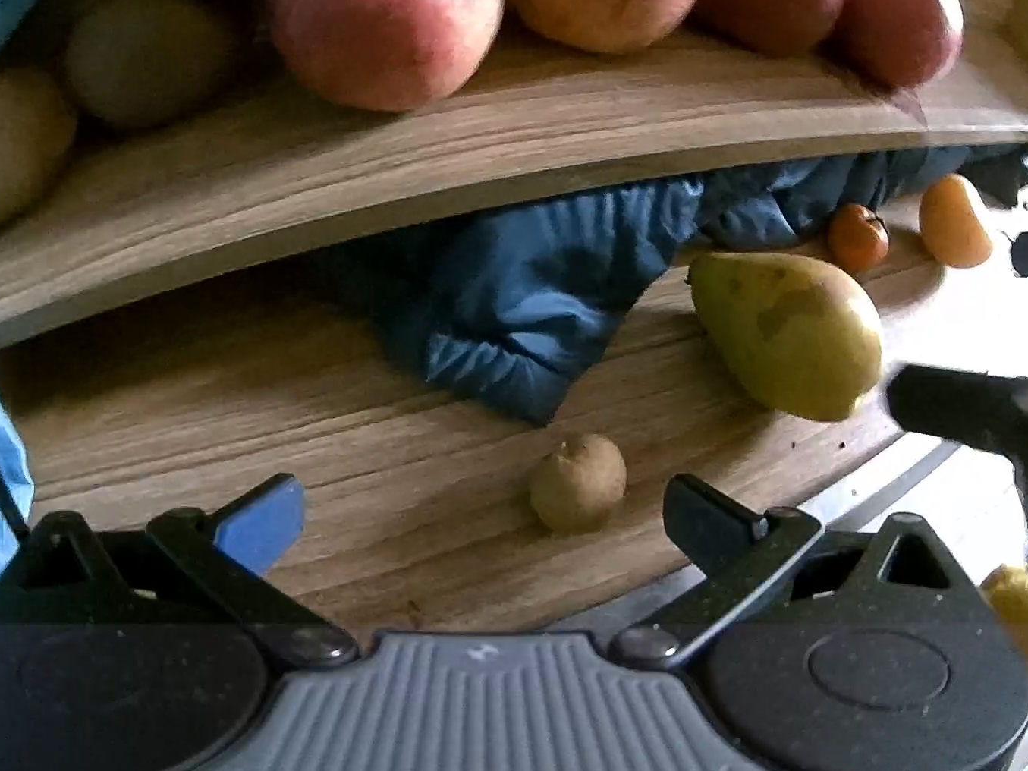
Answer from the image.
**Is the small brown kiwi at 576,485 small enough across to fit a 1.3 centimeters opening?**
No.

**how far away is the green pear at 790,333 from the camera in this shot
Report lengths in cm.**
14.9 centimeters.

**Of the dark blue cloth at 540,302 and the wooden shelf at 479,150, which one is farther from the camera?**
The dark blue cloth.

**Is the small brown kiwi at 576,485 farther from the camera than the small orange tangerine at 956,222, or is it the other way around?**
The small orange tangerine.

